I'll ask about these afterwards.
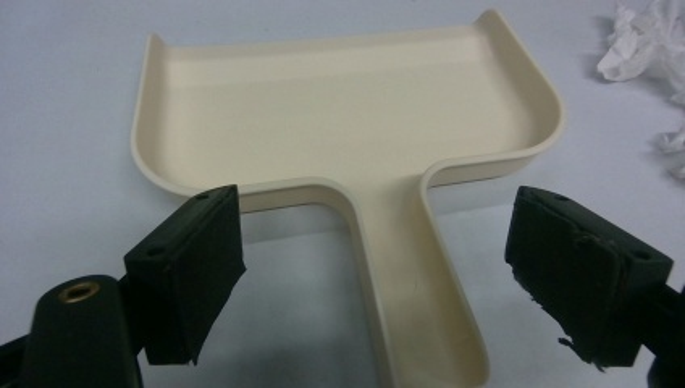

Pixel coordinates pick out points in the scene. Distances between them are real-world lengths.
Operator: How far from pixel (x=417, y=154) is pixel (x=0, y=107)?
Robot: 190 mm.
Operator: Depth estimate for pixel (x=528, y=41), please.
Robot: 201 mm.
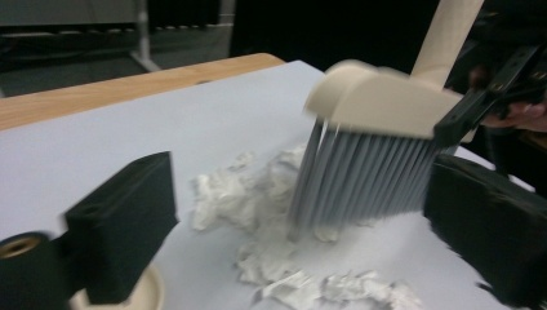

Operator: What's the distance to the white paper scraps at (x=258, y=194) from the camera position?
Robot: 300 mm.
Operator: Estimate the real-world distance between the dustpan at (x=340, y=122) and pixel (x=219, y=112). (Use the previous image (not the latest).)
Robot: 56 mm.
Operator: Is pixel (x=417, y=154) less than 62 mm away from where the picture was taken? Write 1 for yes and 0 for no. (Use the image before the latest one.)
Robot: 0
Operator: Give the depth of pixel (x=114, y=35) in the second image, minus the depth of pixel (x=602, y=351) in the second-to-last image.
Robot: 1849 mm.
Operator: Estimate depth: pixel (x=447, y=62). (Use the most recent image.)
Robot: 219 mm.
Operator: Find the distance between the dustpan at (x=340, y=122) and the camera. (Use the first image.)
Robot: 160 mm.
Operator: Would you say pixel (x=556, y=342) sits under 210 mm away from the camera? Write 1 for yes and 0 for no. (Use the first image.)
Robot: 1
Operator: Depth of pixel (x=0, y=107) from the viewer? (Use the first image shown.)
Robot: 159 mm.
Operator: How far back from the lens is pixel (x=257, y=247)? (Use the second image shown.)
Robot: 255 mm.
